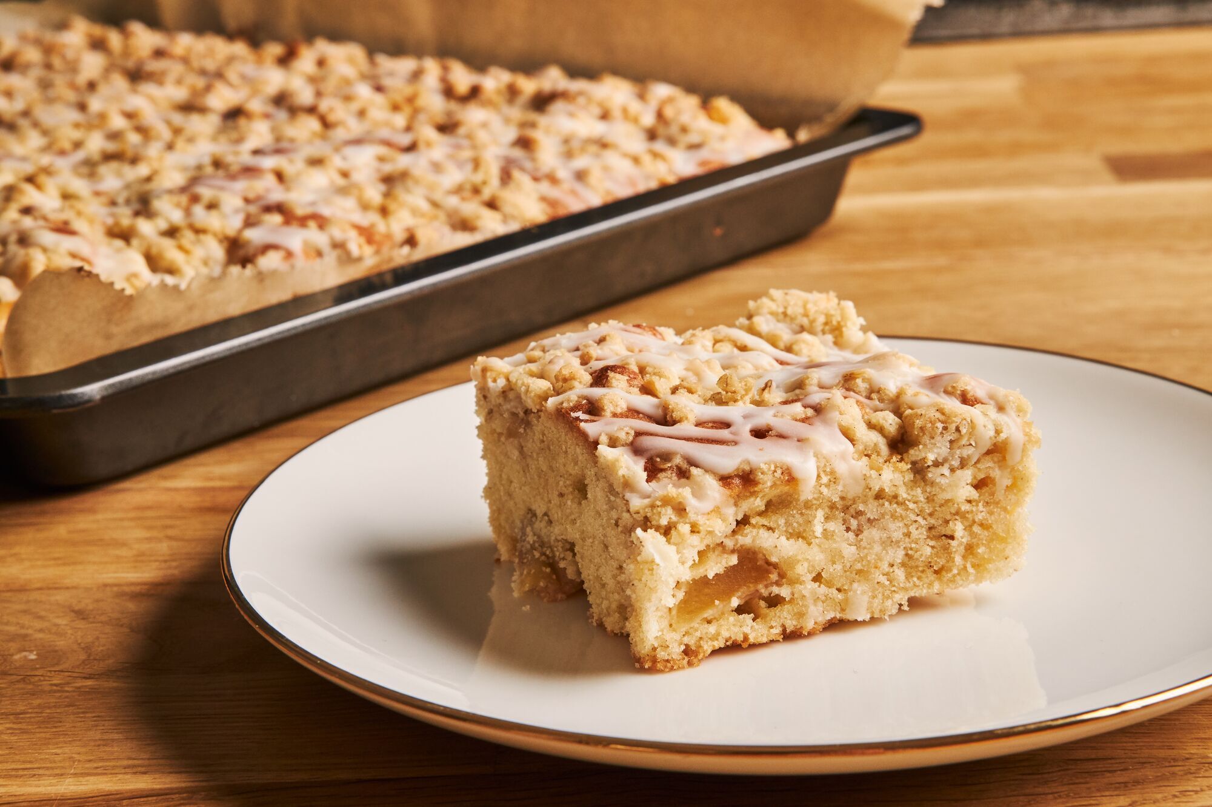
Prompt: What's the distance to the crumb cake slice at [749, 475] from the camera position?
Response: 31.2 centimetres.

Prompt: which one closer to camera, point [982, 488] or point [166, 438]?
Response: Point [982, 488].

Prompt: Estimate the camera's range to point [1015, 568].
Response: 33.3 centimetres.

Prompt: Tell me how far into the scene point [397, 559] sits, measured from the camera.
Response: 35.0 centimetres.

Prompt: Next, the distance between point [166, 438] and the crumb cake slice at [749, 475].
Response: 15.5 centimetres.

